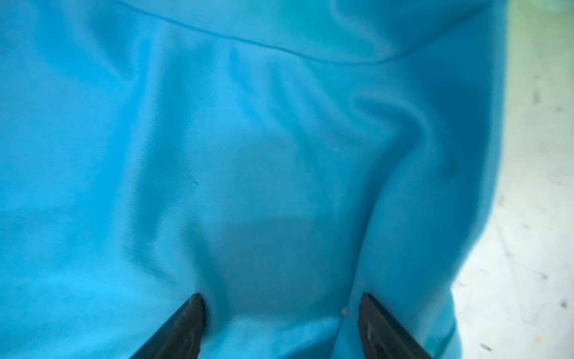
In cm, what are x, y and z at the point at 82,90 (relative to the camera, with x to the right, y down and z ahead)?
(-7.7, -3.6, 7.7)

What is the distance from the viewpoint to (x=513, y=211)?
4.54 inches

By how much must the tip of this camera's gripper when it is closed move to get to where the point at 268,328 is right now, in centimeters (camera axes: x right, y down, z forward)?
(-0.6, 1.6, 0.8)

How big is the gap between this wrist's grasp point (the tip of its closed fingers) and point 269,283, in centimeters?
1.0

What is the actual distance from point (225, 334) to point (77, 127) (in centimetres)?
10.7

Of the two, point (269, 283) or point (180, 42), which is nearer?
point (180, 42)

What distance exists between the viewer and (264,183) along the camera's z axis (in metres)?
0.09

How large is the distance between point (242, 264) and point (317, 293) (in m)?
0.04

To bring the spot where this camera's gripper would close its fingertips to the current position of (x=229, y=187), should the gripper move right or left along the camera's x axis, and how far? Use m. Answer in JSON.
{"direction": "left", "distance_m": 0.023}

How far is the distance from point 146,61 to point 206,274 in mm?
88

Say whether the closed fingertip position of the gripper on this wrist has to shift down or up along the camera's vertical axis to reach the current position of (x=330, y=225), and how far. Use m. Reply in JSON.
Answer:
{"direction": "up", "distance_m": 0.033}

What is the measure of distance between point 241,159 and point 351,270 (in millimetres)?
78

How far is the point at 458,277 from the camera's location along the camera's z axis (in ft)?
0.38

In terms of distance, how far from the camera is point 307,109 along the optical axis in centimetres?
9.0

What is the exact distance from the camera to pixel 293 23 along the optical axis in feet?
0.27

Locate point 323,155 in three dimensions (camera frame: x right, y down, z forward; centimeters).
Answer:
(2.0, -1.5, 9.6)

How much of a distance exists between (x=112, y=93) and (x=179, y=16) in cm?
3.9

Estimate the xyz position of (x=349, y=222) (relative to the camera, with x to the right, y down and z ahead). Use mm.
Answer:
(35, 16, 103)

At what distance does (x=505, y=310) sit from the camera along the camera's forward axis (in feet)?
0.40

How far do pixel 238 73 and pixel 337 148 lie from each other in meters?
0.05

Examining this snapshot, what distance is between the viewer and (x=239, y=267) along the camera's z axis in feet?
0.32

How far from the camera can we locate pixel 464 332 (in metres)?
0.12

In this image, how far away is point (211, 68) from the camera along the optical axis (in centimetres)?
8.3
